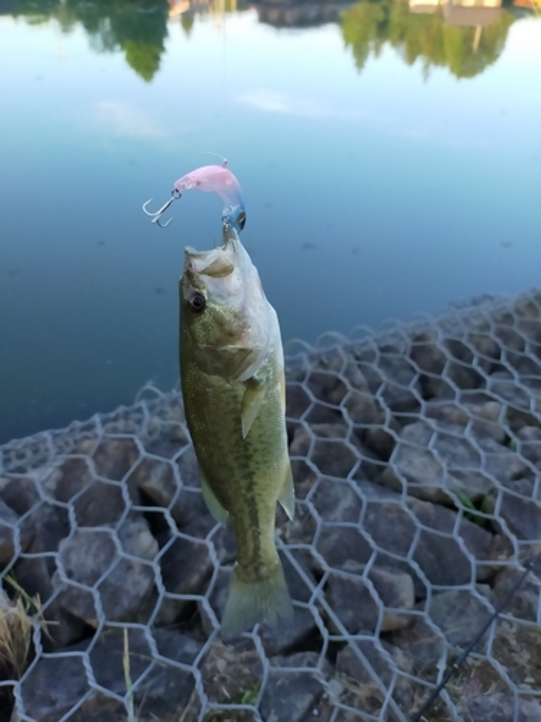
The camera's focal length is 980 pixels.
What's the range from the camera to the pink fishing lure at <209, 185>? The range from the camera to the pink fishing lure at <209, 185> is 60.5 cm.
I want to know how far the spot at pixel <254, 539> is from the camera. The z-distance from the camera to the spot at pixel <254, 539> is 69.3 cm.
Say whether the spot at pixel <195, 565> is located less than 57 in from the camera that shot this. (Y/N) Y
